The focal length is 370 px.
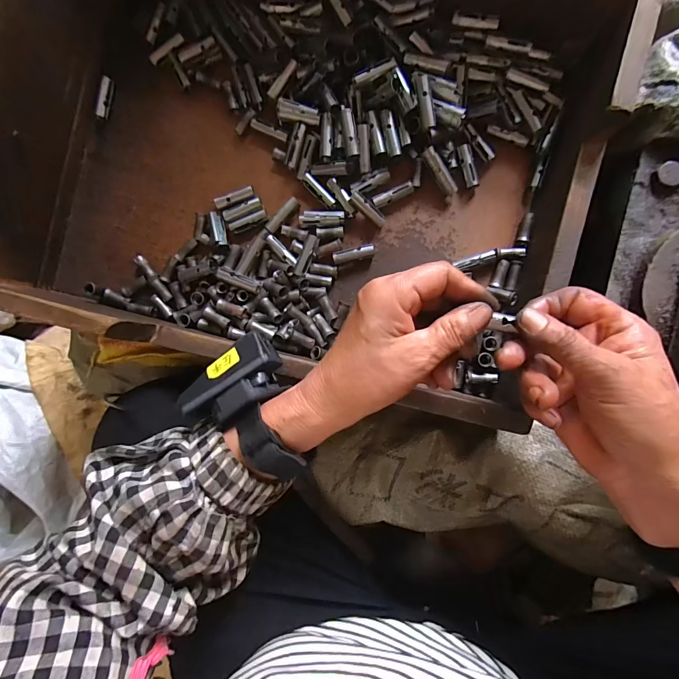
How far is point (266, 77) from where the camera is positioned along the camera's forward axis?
0.328 m

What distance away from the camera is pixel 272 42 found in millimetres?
319

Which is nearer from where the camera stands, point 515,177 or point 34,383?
point 515,177

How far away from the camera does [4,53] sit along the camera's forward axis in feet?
0.871

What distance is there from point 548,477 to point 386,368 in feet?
0.664

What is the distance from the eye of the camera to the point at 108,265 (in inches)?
13.91

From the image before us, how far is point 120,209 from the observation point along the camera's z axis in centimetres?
35.2

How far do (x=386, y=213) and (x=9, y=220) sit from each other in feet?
1.029

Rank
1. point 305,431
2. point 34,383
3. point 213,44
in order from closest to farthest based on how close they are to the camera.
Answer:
1. point 305,431
2. point 213,44
3. point 34,383

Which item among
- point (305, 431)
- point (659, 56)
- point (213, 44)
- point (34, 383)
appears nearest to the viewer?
point (305, 431)

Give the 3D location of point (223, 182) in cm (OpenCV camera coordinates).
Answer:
(-11.0, -14.9, 34.7)

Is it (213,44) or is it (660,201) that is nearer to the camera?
(660,201)

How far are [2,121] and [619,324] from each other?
0.450m

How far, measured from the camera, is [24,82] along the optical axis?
28.5 centimetres

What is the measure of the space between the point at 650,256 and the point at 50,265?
0.512 meters

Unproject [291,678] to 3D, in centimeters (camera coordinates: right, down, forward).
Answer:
(-3.0, 21.2, 22.9)

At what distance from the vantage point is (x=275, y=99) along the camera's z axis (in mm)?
318

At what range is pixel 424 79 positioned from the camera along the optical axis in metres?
0.287

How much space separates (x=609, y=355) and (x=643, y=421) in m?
0.037

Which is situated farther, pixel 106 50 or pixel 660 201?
pixel 106 50

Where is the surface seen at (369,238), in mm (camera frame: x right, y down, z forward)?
(28, -92, 335)

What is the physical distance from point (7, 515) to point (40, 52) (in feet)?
2.316

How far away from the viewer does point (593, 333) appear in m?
0.228
